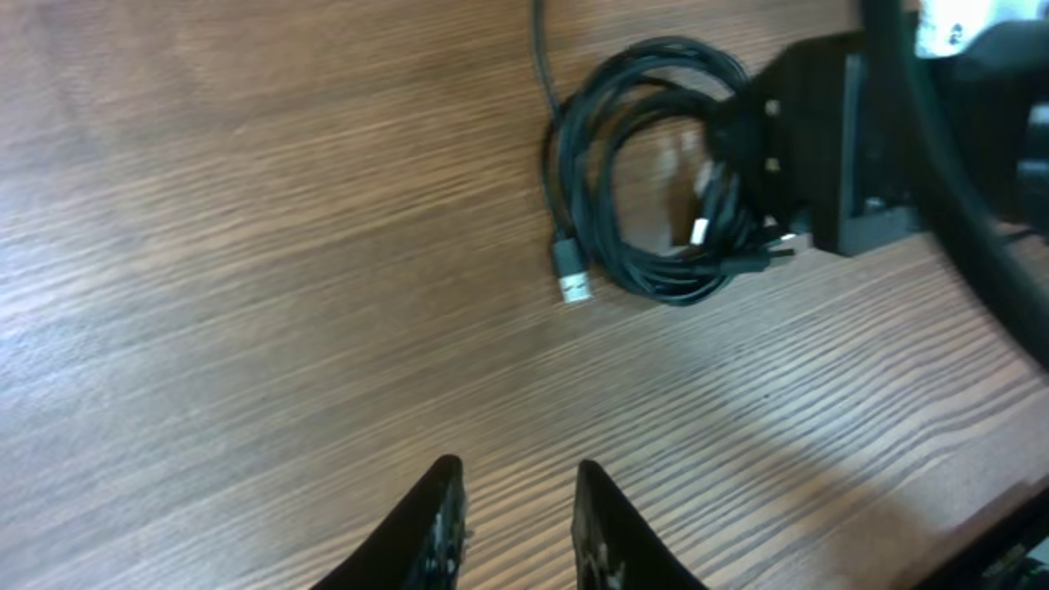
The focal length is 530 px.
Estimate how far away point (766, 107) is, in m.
0.203
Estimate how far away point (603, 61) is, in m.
0.252
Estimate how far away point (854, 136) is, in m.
0.160
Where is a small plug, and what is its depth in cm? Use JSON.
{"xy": [569, 263], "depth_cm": 25.2}
